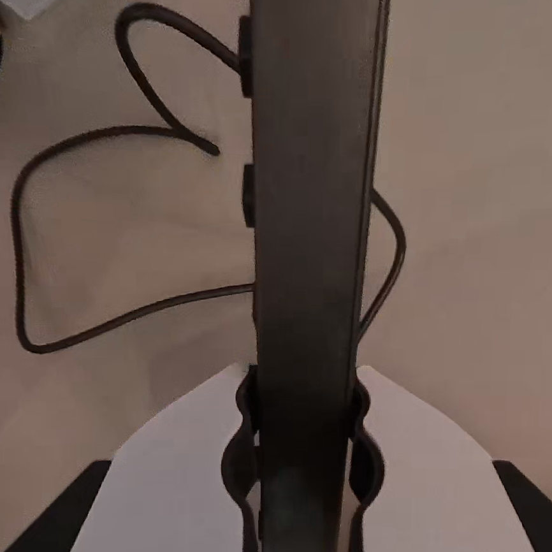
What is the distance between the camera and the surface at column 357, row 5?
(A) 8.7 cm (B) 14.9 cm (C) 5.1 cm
A
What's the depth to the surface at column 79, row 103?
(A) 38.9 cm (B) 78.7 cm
A
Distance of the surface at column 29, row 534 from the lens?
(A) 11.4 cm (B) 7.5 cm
B
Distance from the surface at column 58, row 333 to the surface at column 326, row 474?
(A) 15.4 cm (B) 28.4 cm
B
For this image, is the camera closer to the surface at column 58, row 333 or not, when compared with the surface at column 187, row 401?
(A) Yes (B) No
B
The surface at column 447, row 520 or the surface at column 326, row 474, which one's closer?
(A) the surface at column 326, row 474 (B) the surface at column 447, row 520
B
